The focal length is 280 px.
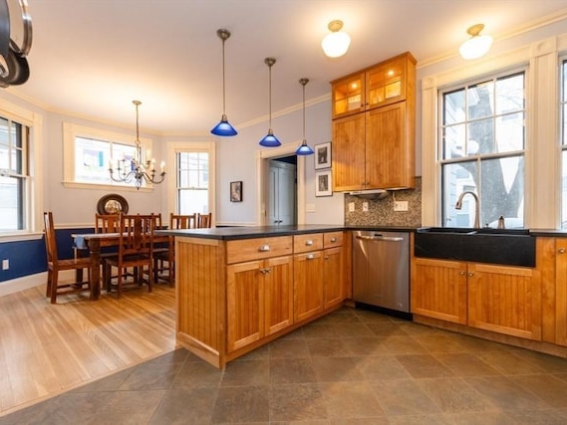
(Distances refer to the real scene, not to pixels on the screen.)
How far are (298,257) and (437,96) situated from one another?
232cm

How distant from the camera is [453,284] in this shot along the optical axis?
95.5 inches

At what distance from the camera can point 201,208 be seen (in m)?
5.75

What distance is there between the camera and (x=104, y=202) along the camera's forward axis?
495 centimetres

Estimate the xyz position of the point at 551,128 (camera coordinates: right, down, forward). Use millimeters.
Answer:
(2280, -712, 2394)

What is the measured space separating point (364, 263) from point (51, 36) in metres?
3.70

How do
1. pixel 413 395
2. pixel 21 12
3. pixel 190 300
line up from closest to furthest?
pixel 21 12
pixel 413 395
pixel 190 300

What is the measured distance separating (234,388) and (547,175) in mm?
2988

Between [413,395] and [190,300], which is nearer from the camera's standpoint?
[413,395]

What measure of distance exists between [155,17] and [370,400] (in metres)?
3.20

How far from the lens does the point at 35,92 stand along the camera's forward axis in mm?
3827

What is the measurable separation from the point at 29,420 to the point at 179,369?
76 centimetres

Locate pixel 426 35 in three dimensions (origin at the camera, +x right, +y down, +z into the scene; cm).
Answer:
(134, -166, 263)

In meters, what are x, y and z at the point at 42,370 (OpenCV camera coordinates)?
(-1.61, 1.06, 1.87)

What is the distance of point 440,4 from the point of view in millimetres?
2227

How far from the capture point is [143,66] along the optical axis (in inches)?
123

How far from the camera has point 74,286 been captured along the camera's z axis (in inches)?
146

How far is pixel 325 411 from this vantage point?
149 cm

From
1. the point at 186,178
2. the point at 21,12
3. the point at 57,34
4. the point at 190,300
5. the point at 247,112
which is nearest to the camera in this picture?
the point at 21,12

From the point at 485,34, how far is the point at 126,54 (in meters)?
3.54

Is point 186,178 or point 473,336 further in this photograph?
point 186,178

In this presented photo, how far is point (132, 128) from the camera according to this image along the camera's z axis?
5307 mm

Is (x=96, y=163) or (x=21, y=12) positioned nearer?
(x=21, y=12)
